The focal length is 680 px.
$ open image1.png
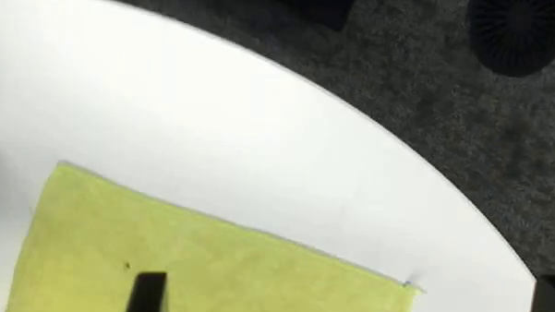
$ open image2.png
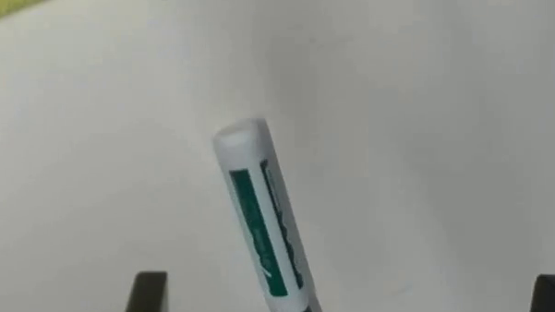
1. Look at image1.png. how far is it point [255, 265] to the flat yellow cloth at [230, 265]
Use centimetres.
2.0 centimetres
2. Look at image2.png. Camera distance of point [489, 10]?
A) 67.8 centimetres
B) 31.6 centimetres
B
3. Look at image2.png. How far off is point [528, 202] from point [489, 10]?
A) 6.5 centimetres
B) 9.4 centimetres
B
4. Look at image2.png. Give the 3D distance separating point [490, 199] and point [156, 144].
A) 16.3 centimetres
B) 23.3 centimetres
A
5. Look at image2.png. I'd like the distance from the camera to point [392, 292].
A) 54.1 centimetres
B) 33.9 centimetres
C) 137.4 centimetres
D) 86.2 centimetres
B
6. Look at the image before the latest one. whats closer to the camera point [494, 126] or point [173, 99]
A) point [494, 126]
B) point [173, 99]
B
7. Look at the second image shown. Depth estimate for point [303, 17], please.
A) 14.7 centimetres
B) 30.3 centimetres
B
